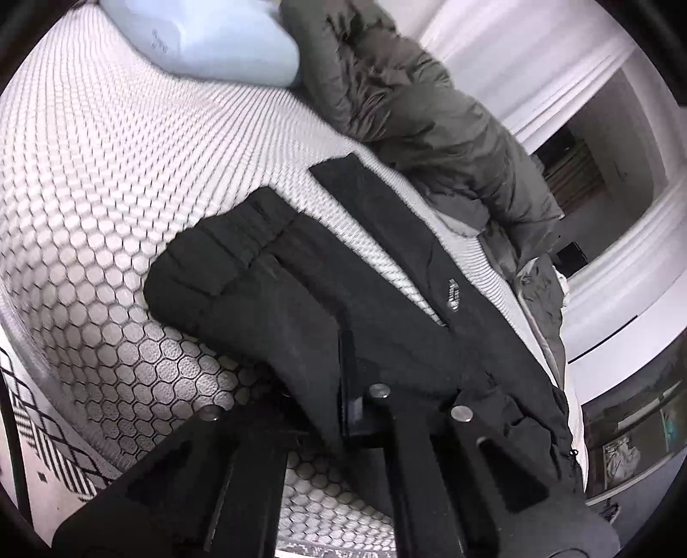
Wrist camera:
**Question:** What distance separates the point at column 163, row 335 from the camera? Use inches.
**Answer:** Approximately 4.2 in

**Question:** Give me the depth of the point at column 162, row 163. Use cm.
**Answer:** Approximately 16.0 cm

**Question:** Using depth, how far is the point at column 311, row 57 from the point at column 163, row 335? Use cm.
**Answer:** Approximately 53.8 cm

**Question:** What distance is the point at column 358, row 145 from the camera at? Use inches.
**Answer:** Approximately 20.5 in

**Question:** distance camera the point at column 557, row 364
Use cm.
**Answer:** Approximately 67.8 cm

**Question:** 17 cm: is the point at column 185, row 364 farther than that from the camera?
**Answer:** No

